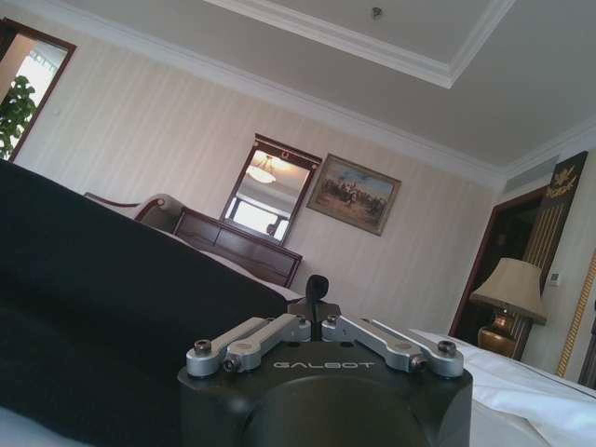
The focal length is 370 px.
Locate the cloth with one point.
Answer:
(102, 299)

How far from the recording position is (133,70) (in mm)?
4023

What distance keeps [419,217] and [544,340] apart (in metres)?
1.720

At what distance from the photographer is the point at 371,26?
2715 mm

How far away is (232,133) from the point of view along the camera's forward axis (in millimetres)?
3884

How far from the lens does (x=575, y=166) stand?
2.560 m

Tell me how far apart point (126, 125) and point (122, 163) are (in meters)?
0.430

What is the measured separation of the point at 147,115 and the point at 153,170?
628 mm

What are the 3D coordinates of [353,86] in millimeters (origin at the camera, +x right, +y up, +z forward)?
(550, 1303, 3364)

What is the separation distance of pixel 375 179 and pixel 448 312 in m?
1.498

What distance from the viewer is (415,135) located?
12.319 ft

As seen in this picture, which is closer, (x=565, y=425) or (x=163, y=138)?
(x=565, y=425)

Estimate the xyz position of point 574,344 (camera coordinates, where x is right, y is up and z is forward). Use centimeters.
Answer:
(150.6, -63.0, 194.4)

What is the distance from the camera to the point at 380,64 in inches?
114.86

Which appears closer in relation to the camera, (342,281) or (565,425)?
(565,425)

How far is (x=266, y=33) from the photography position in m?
3.114

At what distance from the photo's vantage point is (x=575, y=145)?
8.850ft

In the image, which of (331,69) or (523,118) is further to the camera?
(331,69)
